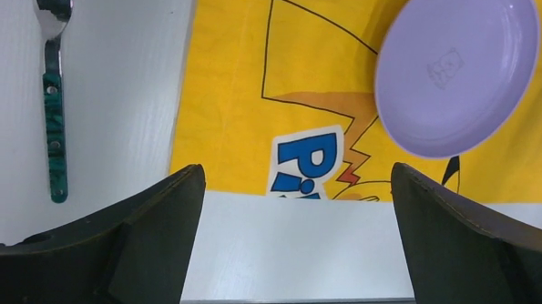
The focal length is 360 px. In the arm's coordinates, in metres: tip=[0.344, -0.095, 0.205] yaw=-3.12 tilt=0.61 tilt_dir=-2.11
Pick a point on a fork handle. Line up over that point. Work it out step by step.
Fork handle: pixel (51, 78)
Spot straight below the gripper: (226, 79)
Error right in the image ≈ -0.132 m
Error up in the image ≈ 0.013 m
Image right, in the arm's axes = (cos(yaw), sin(yaw)) = (cos(-3.12), sin(-3.12)) = (-1.000, -0.022)
Image up, in the arm's axes = (-sin(yaw), cos(yaw)) = (0.022, -1.000)
Move = error right × image right + error up × image up = -0.132 × (-1.000, -0.022) + 0.013 × (0.022, -1.000) = (0.132, -0.010) m
New position = tip + move = (0.344, -0.095) + (0.132, -0.010) = (0.476, -0.105) m
Length of the move = √(0.132² + (-0.010)²) = 0.132 m
Lined up to begin with (within 0.02 m)? 0.132 ≥ 0.02, so no
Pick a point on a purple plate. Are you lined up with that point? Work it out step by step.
Purple plate: pixel (458, 54)
Spot straight below the gripper: (226, 79)
Error right in the image ≈ 0.245 m
Error up in the image ≈ 0.007 m
Image right, in the arm's axes = (cos(yaw), sin(yaw)) = (cos(-3.12), sin(-3.12)) = (-1.000, -0.022)
Image up, in the arm's axes = (-sin(yaw), cos(yaw)) = (0.022, -1.000)
Move = error right × image right + error up × image up = 0.245 × (-1.000, -0.022) + 0.007 × (0.022, -1.000) = (-0.245, -0.012) m
New position = tip + move = (0.344, -0.095) + (-0.245, -0.012) = (0.099, -0.107) m
Length of the move = √((-0.245)² + (-0.012)²) = 0.245 m
Lined up (within 0.02 m)? 0.245 ≥ 0.02, so no
